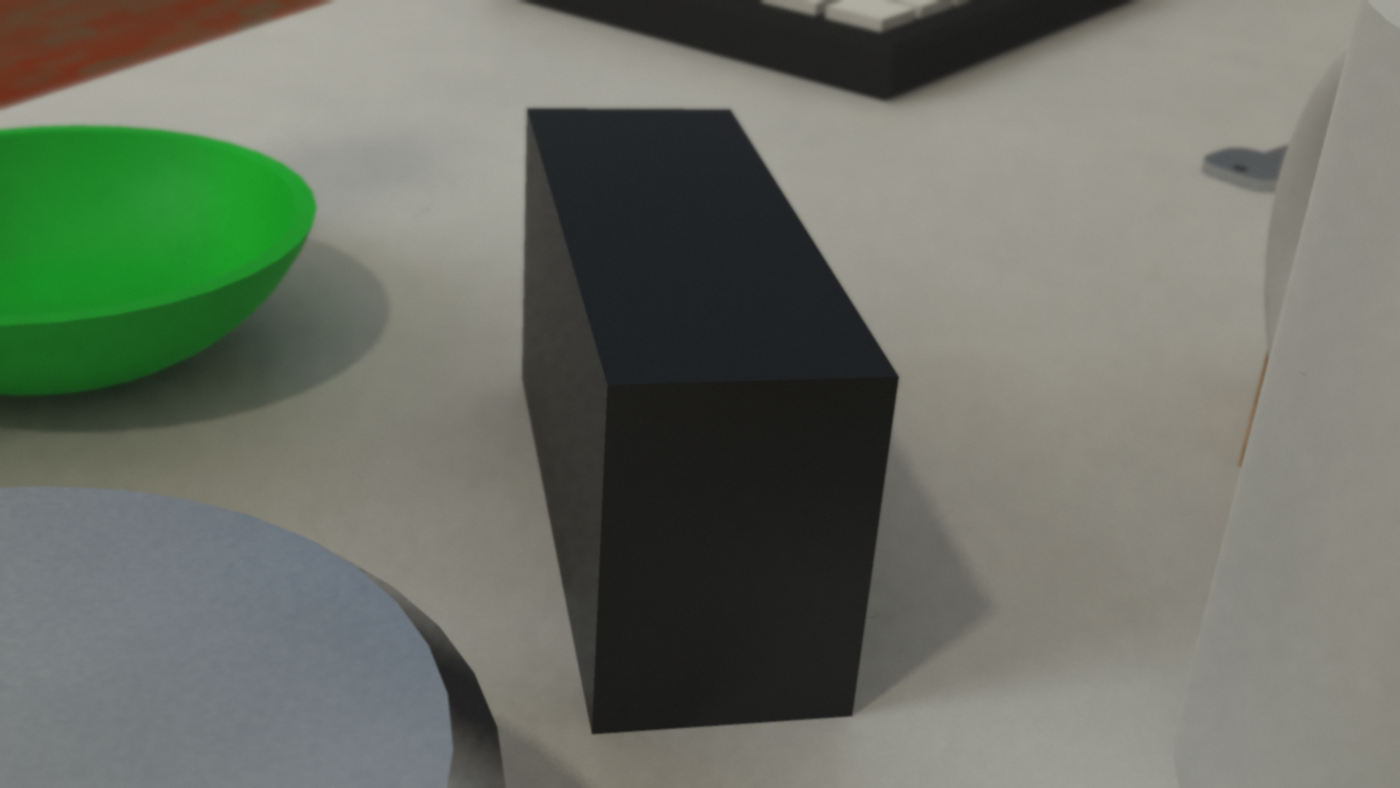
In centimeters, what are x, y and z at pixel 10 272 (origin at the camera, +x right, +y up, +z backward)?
(-11.2, 2.0, -26.6)

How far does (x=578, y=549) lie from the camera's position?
187mm

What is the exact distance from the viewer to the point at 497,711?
18.3 centimetres

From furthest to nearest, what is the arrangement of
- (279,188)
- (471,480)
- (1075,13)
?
(1075,13), (279,188), (471,480)

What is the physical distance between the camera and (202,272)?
0.268 meters

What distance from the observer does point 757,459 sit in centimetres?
16.7

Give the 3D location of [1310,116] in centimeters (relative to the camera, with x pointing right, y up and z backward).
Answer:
(7.7, 3.5, -20.7)

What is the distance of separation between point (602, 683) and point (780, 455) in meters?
0.033

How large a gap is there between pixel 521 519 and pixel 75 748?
10.0 cm

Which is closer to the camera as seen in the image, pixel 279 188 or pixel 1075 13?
pixel 279 188

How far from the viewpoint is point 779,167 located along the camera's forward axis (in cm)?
34.7

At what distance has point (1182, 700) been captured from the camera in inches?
7.33

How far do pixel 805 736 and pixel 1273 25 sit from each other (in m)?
0.371

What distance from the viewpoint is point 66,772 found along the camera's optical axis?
0.391 ft

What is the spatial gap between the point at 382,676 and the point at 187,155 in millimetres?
169

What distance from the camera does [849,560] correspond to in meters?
0.176

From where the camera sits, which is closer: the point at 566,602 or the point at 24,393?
the point at 566,602
